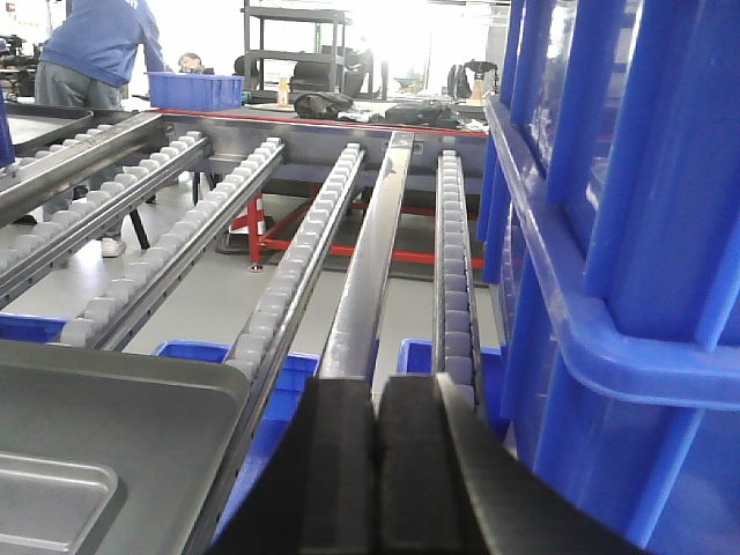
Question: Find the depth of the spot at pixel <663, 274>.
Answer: 20.2 centimeters.

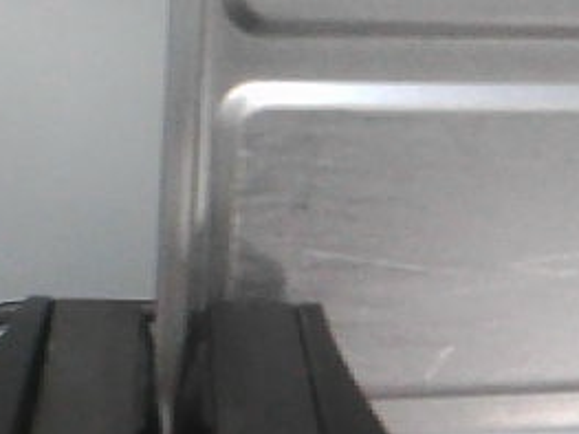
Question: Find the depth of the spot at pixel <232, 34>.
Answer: 13.0 centimeters.

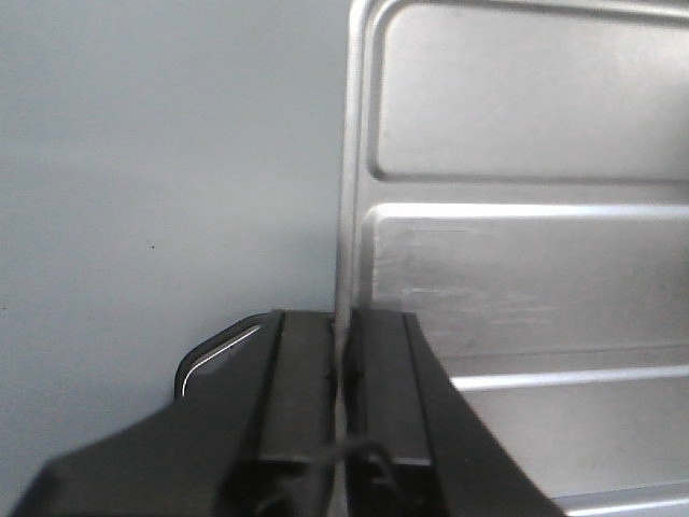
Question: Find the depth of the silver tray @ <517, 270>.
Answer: 13.8 centimeters.

